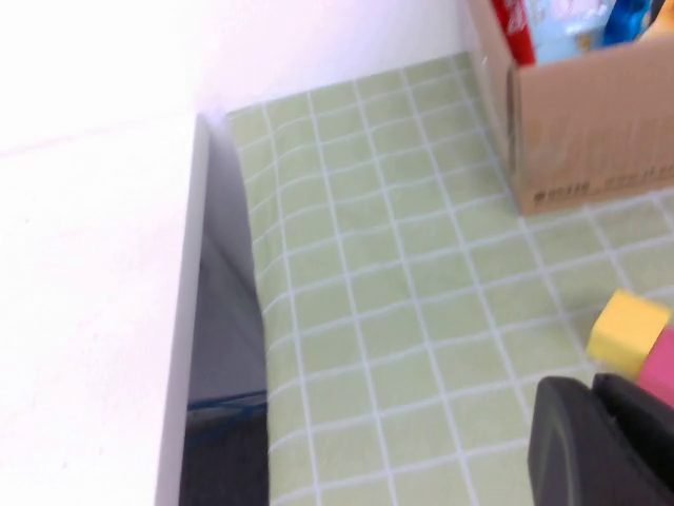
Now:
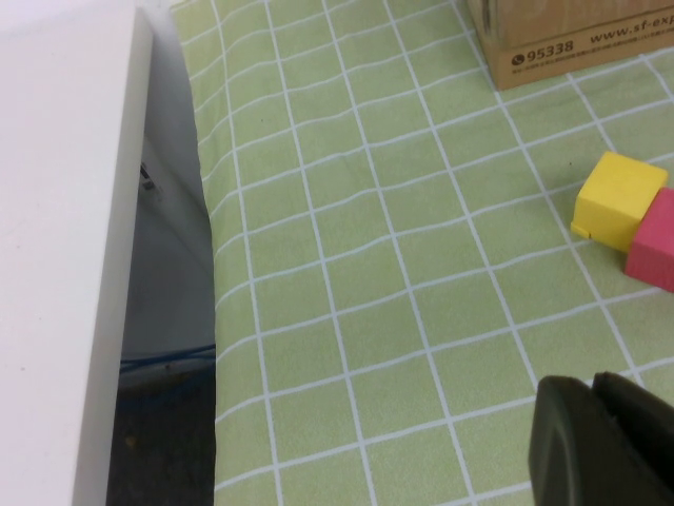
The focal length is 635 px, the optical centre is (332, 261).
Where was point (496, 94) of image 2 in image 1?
[520, 218]
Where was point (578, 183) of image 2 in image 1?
[593, 308]
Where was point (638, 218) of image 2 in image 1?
[645, 352]
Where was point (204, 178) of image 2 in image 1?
[258, 275]
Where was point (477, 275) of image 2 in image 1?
[503, 388]
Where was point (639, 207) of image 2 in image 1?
[646, 343]
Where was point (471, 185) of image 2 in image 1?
[497, 302]
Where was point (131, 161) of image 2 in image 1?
[191, 258]
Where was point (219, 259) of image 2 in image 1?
[271, 356]
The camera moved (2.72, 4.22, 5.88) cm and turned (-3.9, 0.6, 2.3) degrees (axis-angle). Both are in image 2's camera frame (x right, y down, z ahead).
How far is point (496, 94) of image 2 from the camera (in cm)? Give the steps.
Match in image 1: (520, 218)
Lens distortion: small
With the camera's turn undone = (520, 218) rotated by (3.9, -0.6, -2.3) degrees = (511, 167)
Disparity in y = 167 − 94 = 73 px
Pixels from centre = 167 − 261 = -94 px
Depth = (focal length × move down − pixels from centre × move ahead) ÷ disparity = (635 × 4.22 − (-94) × 5.88) ÷ 73 = (2679.7 − (-552.72)) ÷ 73 = 3232.42 ÷ 73 = 44.3 cm
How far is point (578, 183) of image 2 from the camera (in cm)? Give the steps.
Match in image 1: (593, 308)
Lens distortion: small
With the camera's turn undone = (593, 308) rotated by (3.9, -0.6, -2.3) degrees = (586, 254)
Disparity in y = 254 − 183 = 71 px
Pixels from centre = 254 − 261 = -7 px
Depth = (focal length × move down − pixels from centre × move ahead) ÷ disparity = (635 × 4.22 − (-7) × 5.88) ÷ 71 = (2679.7 − (-41.16)) ÷ 71 = 2720.86 ÷ 71 = 38.3 cm
